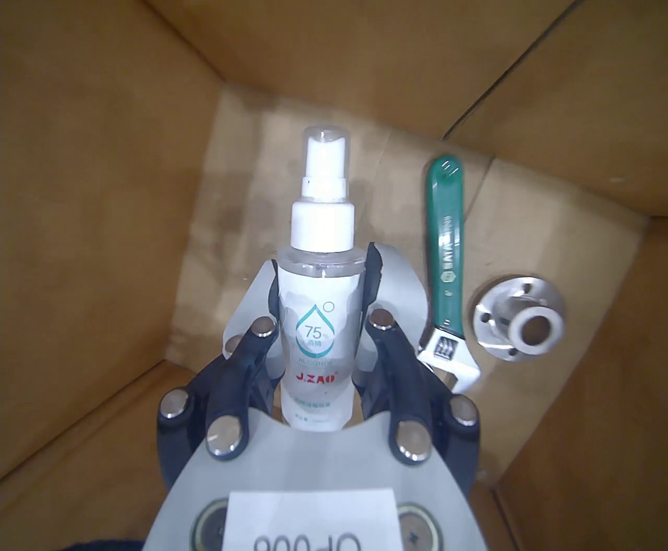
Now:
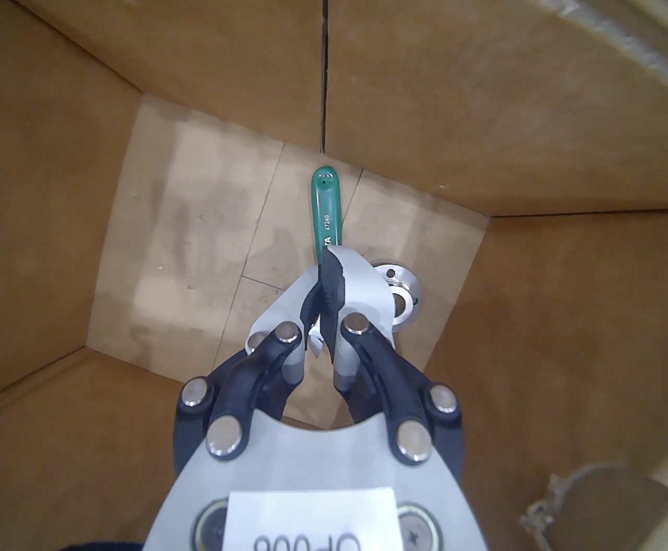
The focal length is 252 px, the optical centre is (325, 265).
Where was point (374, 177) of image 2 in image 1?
[507, 166]
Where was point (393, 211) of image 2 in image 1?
[529, 208]
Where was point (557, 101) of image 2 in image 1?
out of view
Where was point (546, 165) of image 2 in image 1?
out of view
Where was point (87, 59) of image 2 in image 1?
[169, 33]
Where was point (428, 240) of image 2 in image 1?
[573, 245]
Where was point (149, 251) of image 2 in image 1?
[233, 260]
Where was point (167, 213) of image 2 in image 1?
[253, 217]
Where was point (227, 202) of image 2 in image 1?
hidden
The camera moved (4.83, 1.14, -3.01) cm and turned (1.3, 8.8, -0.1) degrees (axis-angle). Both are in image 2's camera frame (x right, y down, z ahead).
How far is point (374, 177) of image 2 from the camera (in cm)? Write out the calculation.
Same point in image 1: (507, 166)
Lens distortion: too large to triangulate
Depth ≈ 18.9 cm
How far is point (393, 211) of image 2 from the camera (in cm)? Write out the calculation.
Same point in image 1: (529, 208)
Lens distortion: too large to triangulate
Depth ≈ 19.3 cm
